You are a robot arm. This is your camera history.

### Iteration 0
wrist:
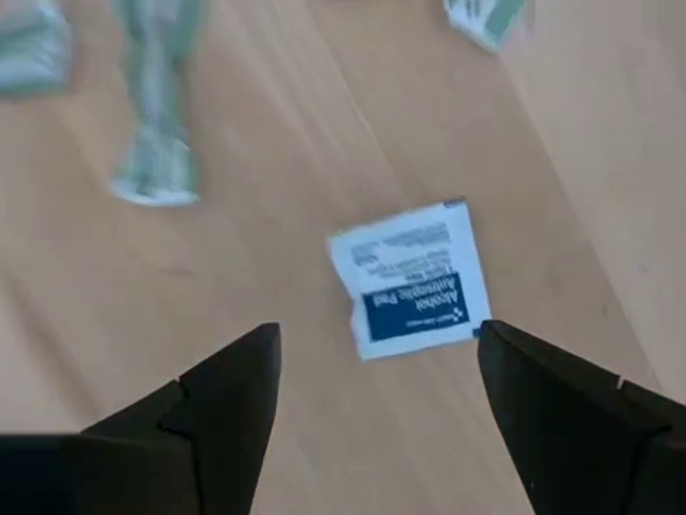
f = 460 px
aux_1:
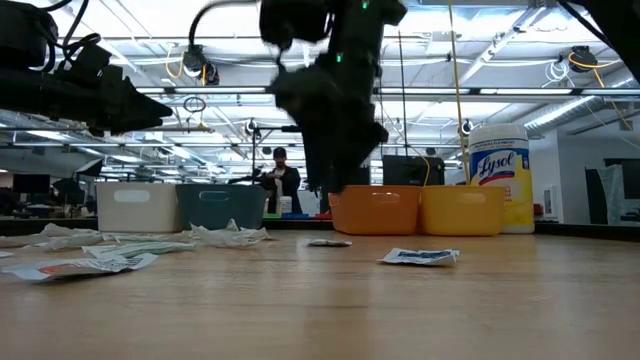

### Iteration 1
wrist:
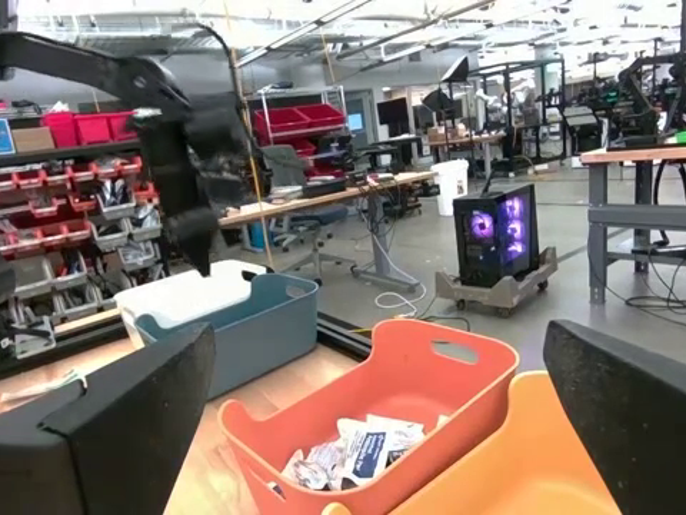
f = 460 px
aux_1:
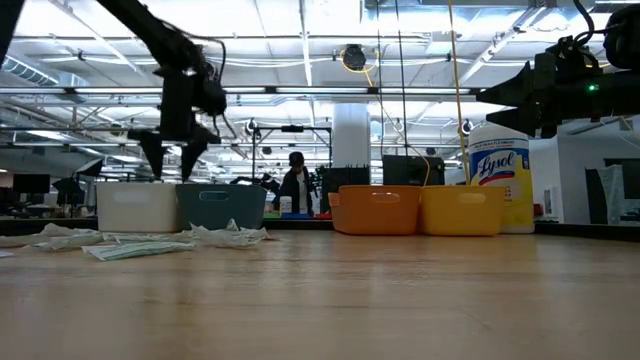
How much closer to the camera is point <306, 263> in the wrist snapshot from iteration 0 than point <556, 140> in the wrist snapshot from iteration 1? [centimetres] 467.7cm
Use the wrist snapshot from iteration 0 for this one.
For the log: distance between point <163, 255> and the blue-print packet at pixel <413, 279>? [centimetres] 8.9cm
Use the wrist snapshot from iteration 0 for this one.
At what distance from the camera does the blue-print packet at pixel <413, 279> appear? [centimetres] 16.0cm
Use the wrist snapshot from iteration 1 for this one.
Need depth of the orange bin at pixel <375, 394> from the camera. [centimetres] 43.6cm
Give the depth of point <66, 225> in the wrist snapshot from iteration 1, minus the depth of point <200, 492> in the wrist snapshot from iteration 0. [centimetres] 185.0cm
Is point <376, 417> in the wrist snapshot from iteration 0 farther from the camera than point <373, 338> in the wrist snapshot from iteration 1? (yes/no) no
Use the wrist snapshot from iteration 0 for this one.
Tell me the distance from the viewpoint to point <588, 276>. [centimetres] 15.9cm
